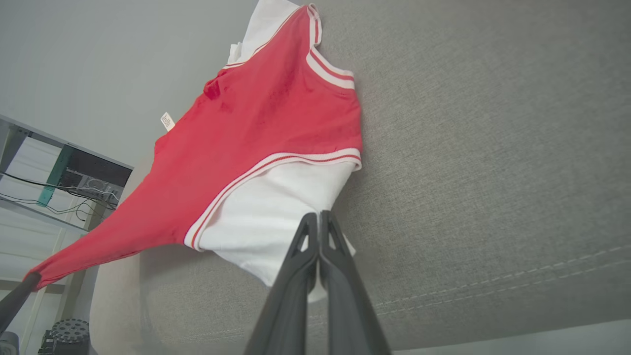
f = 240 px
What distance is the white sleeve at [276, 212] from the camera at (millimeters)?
Depth: 168 mm.
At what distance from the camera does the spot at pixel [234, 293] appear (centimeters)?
That's 25 cm.
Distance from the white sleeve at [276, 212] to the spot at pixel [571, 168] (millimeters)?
171 mm
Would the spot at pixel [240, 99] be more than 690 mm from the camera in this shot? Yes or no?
no
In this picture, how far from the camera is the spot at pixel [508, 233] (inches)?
5 in from the camera.
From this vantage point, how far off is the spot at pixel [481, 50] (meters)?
Somewhere near 0.16 m.
